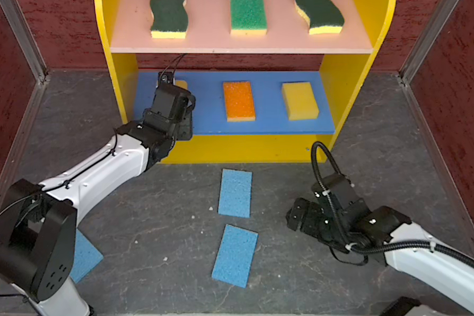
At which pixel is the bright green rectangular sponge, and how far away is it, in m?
(248, 17), 0.732 m
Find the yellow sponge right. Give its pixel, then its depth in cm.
(301, 103), 94.1 cm
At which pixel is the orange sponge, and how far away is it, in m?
(239, 98), 0.959 m
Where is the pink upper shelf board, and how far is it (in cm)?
(208, 8), 77.7 cm
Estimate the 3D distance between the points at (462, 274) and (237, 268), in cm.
45.7
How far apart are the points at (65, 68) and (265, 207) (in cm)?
78.0
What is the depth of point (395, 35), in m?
1.161
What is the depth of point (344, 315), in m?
0.810
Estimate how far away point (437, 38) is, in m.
1.120
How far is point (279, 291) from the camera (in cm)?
82.9
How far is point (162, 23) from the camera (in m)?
0.720
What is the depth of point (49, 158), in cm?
104.2
